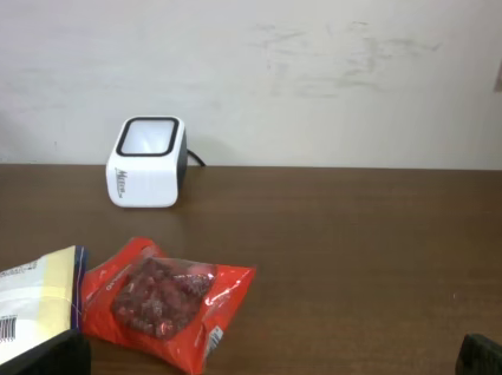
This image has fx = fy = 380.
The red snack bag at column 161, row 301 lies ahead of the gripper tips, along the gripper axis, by 16.5 centimetres.
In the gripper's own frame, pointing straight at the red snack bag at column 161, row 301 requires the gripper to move down.
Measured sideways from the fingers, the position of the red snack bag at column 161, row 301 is 8.6 centimetres to the left.
